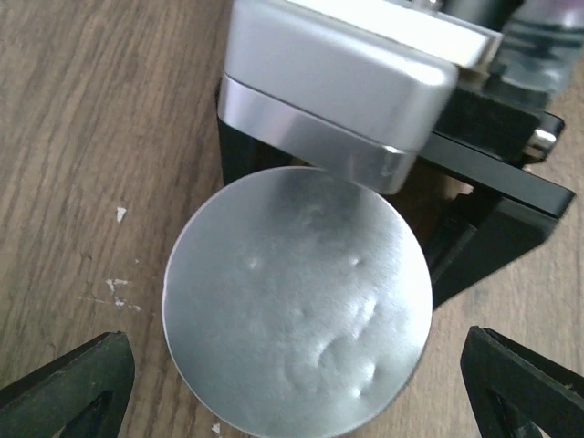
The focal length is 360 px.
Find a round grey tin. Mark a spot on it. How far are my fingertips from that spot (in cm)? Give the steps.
Where the fingertips would meet: at (298, 352), depth ≈ 9.5 cm
Round grey tin: at (297, 310), depth ≈ 10.6 cm
Forward = object depth - fingertip depth = 10.6 - 9.5 = 1.1 cm
Right of the fingertips ≈ 0.0 cm
Down from the fingertips ≈ -0.8 cm
Total distance = sqrt(forward^2 + right^2 + down^2) = sqrt(1.1^2 + 0.0^2 + (-0.8)^2) = 1.4 cm
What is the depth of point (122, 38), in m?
0.22
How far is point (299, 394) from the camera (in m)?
0.10
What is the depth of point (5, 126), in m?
0.21
